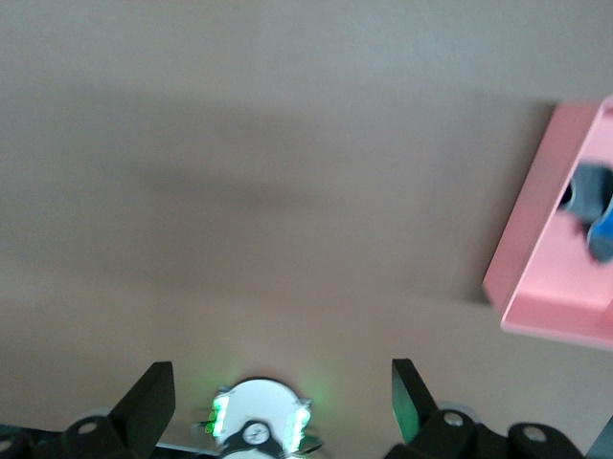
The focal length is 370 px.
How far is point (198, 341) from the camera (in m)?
0.694
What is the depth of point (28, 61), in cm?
51.5
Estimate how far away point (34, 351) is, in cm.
72.5
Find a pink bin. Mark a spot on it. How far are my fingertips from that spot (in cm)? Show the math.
Where the fingertips would meet: pixel (284, 365), depth ≈ 16.4 cm
Pink bin: pixel (550, 291), depth ≈ 61.2 cm
Forward = object depth - fingertip depth = 61.2 - 16.4 = 44.8 cm
Right of the fingertips ≈ 41.3 cm
Down from the fingertips ≈ 4.1 cm
Straight-line distance = √(forward² + right² + down²) = √(44.8² + 41.3² + 4.1²) = 61.1 cm
